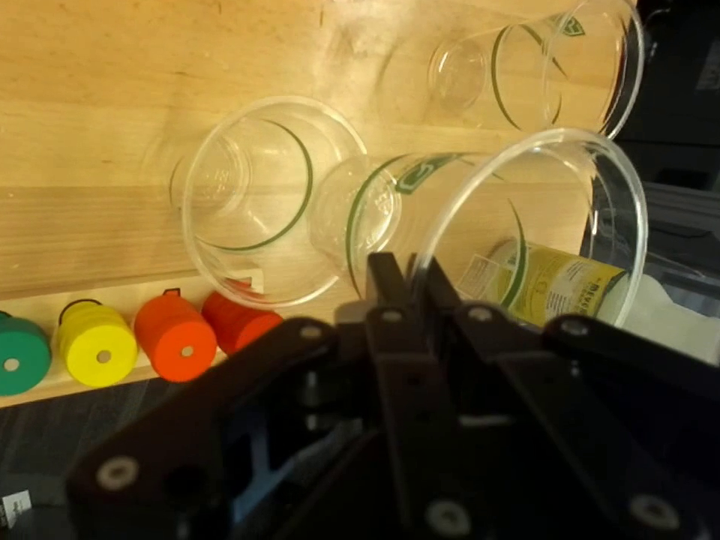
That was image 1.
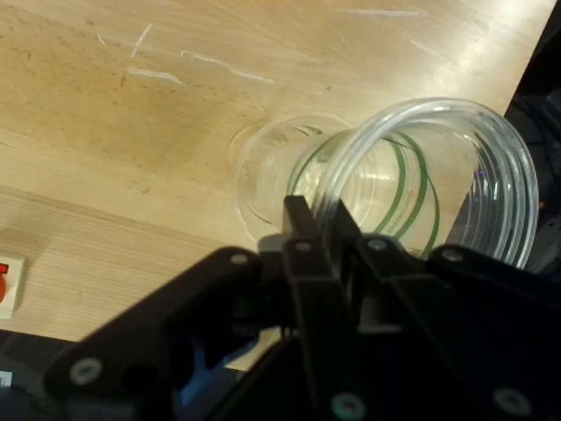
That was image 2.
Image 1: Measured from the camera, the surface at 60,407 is 47.5 in away.
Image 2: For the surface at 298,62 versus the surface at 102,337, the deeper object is the surface at 298,62.
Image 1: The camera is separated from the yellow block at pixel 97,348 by 10.8 in.
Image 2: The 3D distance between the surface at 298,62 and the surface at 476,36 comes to 6.4 in.
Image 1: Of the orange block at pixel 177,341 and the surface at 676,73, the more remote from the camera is the surface at 676,73.
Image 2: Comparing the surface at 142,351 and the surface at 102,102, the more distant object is the surface at 102,102.
